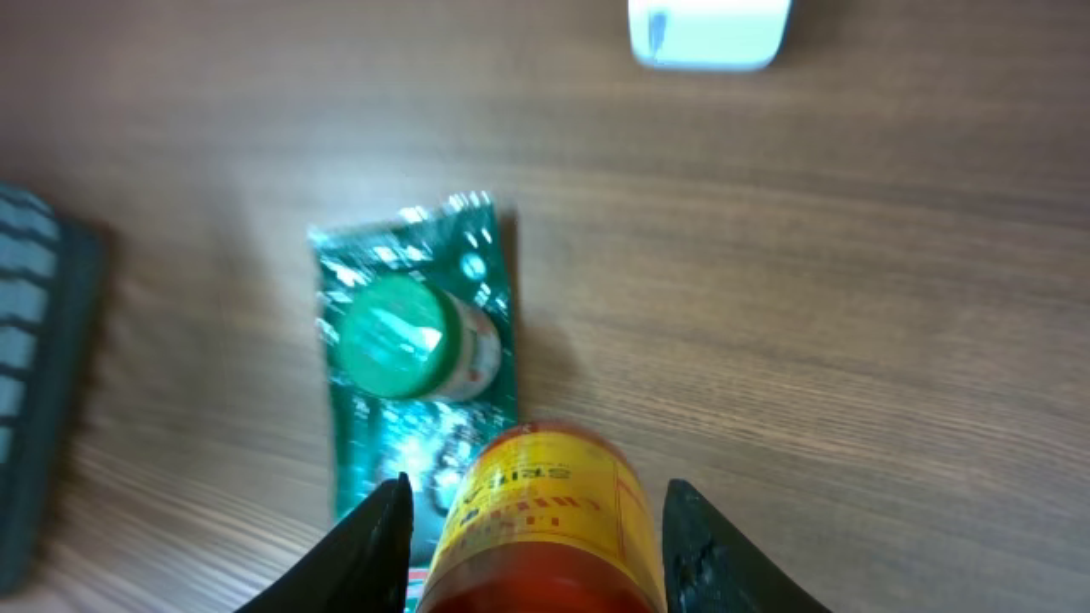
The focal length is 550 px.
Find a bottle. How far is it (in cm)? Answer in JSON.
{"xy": [547, 550], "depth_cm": 8.6}
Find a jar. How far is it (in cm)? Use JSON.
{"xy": [418, 339], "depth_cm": 28.4}
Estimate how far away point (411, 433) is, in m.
0.360
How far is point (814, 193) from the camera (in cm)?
33.1
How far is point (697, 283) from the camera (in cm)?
34.2
